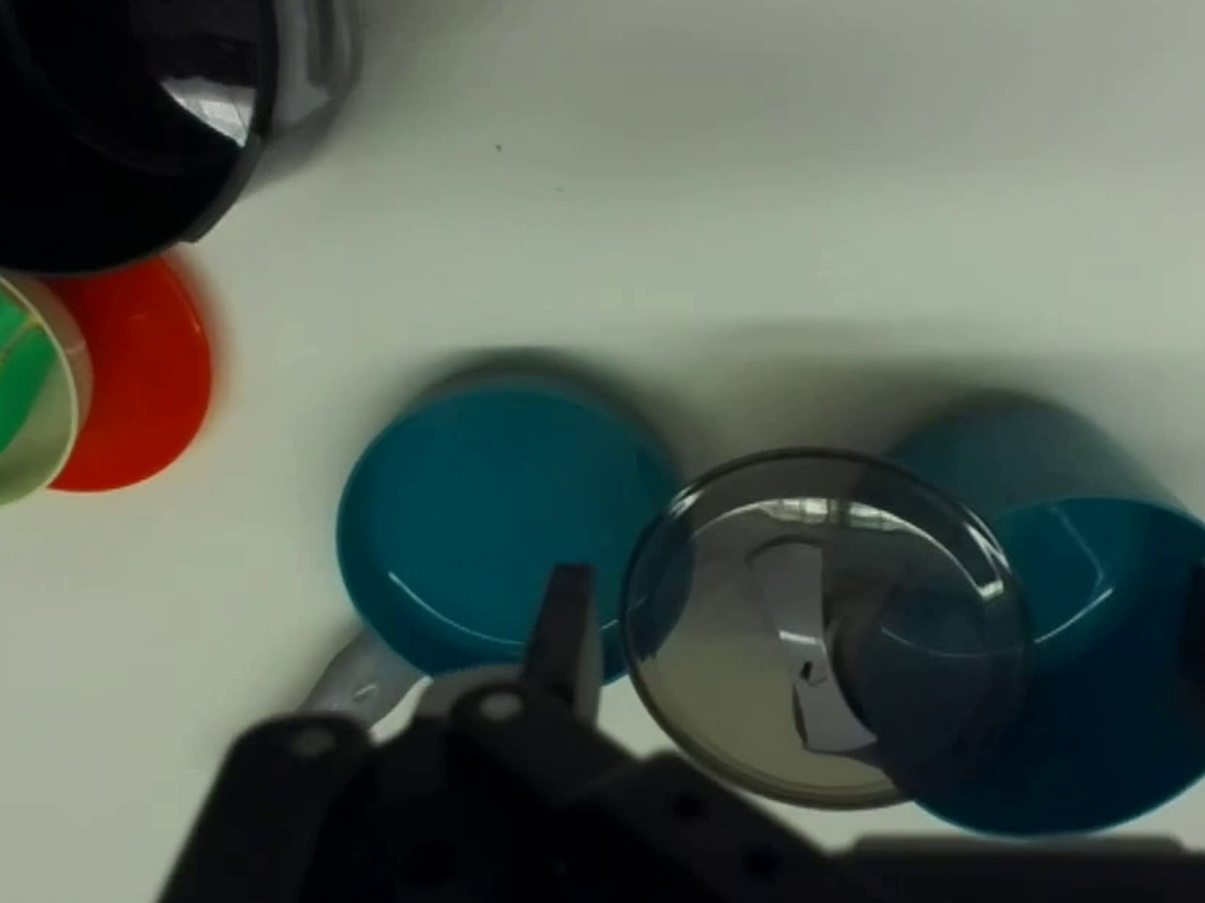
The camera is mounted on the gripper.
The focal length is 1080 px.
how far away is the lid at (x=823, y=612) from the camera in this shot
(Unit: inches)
11.3 in
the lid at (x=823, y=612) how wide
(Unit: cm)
10.9 cm
